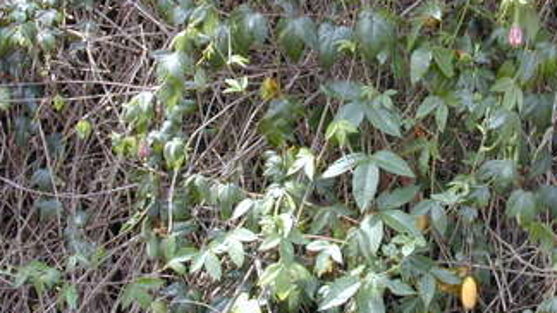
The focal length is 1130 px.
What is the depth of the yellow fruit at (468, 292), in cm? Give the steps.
Edges: (468, 275), (468, 310)
Physical span ≈ 6.8 cm
Span in pixels = 310 − 275 = 35 px
Distance from the camera = focal length × physical span / span in pixels = 1130 × 6.8 / 35 = 219.5 cm
